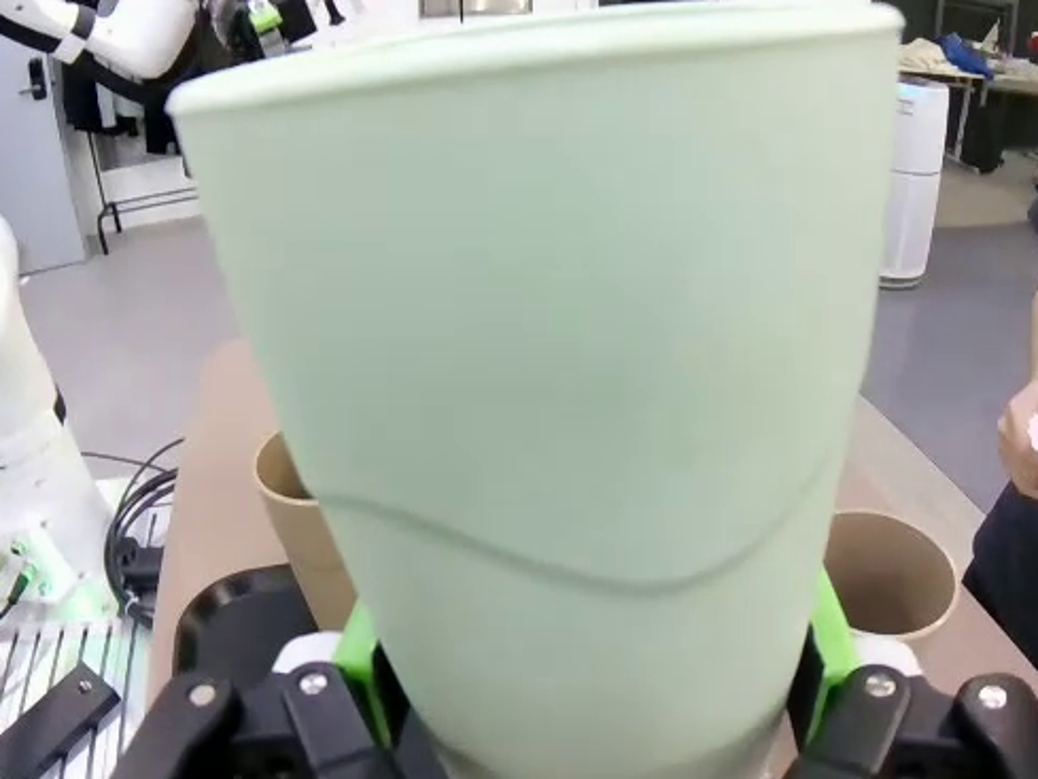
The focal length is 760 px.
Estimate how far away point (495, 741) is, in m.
0.097
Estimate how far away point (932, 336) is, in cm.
268.8
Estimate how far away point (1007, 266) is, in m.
3.301
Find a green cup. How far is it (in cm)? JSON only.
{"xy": [557, 381], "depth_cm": 6.4}
